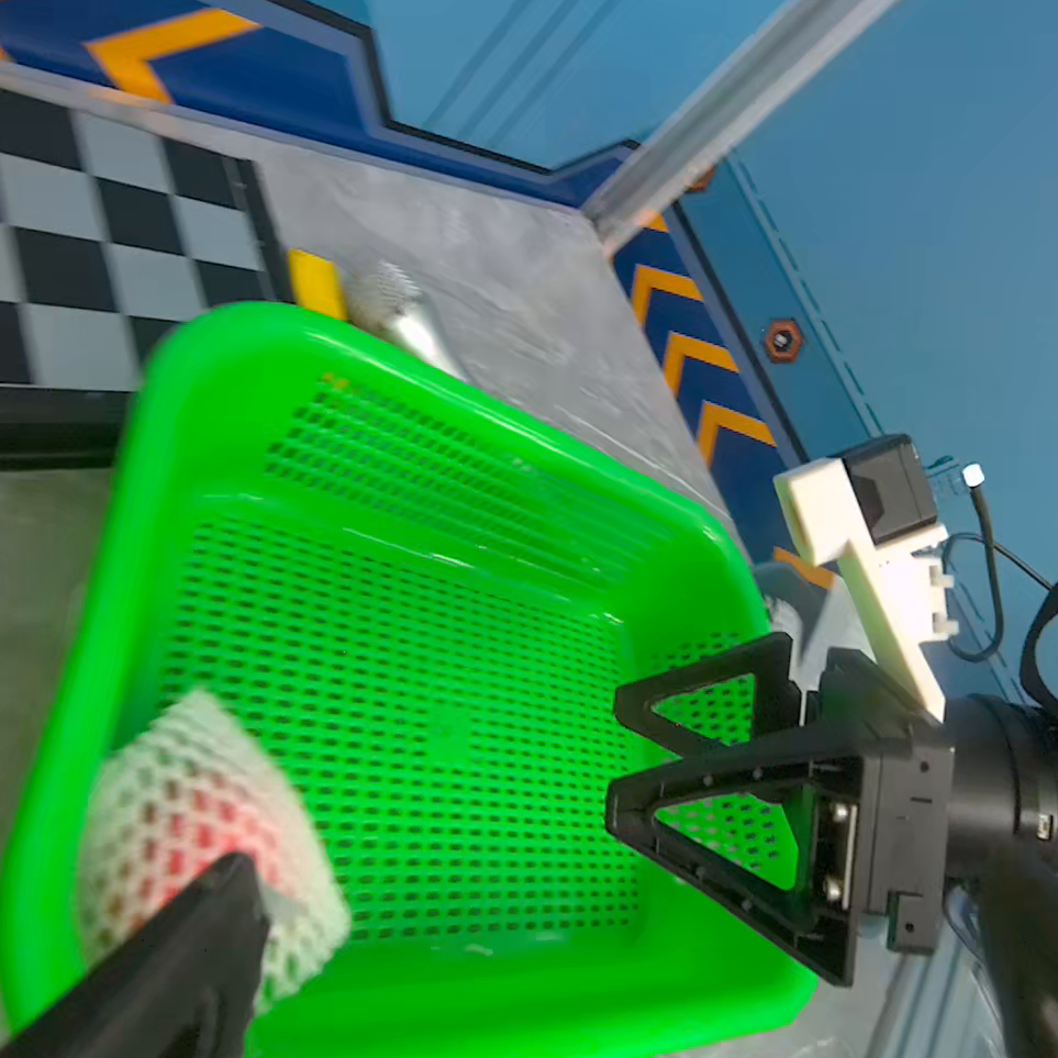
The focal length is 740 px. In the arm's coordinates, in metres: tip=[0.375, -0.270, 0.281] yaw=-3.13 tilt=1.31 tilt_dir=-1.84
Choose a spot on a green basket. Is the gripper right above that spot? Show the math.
Green basket: pixel (412, 576)
Spot straight below the gripper: (28, 1054)
Gap right in the image ≈ 0.091 m
Gap up in the image ≈ 0.209 m
Image right, in the arm's axes = (cos(yaw), sin(yaw)) = (cos(-3.13), sin(-3.13)) = (-1.000, -0.012)
Image up, in the arm's axes = (-sin(yaw), cos(yaw)) = (0.012, -1.000)
Move = gap right × image right + gap up × image up = 0.091 × (-1.000, -0.012) + 0.209 × (0.012, -1.000) = (-0.088, -0.210) m
Goal = tip + move = (0.375, -0.270) + (-0.088, -0.210) = (0.287, -0.480) m
Distance to move = √((-0.088)² + (-0.210)²) = 0.228 m
Lined up (within 0.02 m)? 0.228 ≥ 0.02, so no
